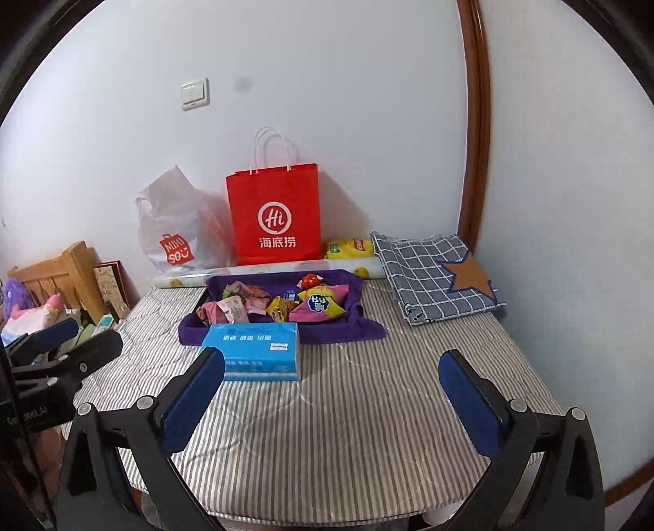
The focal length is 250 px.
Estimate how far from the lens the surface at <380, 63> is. 478 mm.
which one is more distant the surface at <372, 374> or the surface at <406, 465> The surface at <372, 374>.
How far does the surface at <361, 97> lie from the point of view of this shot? 536 mm.
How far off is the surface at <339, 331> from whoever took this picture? 433 mm.
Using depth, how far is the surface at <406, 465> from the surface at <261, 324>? 306 mm.
